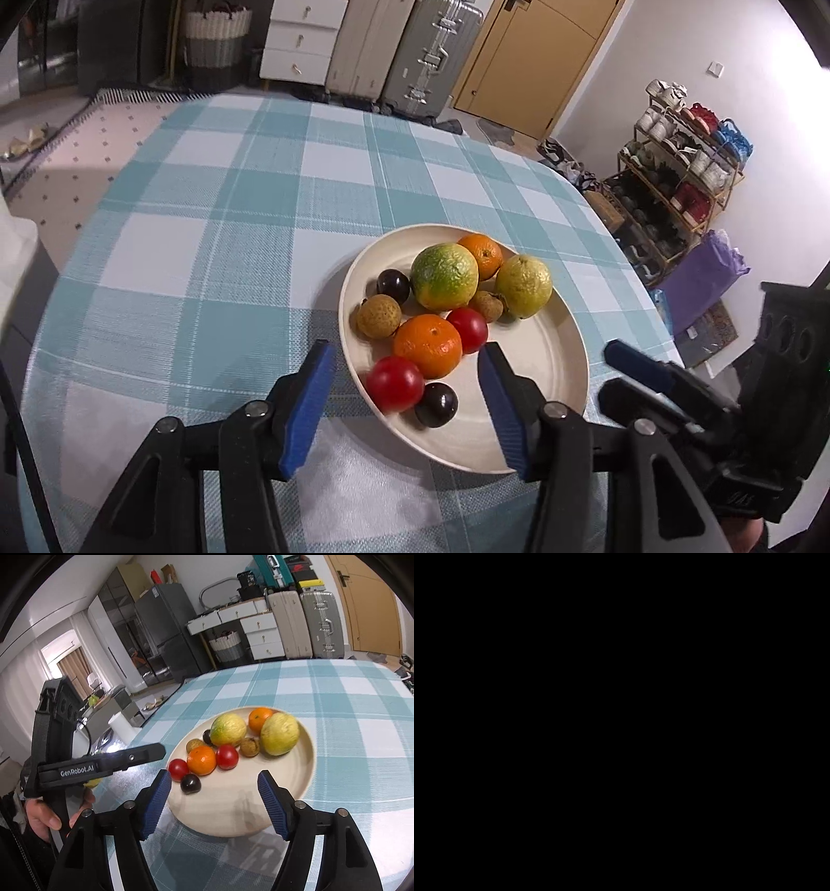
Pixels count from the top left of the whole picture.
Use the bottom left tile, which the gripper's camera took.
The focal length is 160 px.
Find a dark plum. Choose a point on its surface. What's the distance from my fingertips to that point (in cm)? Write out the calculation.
Where the fingertips would meet: at (215, 778), depth ≈ 12.9 cm
Dark plum: at (190, 783), depth ≈ 18.4 cm
Forward = object depth - fingertip depth = 18.4 - 12.9 = 5.5 cm
Right of the fingertips ≈ -3.0 cm
Down from the fingertips ≈ 2.3 cm
Total distance = √(forward² + right² + down²) = √(5.5² + (-3.0)² + 2.3²) = 6.7 cm
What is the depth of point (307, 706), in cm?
23.5
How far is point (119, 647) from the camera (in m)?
2.23
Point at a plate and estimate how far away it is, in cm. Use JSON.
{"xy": [297, 783], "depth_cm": 14.6}
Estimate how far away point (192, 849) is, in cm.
14.1
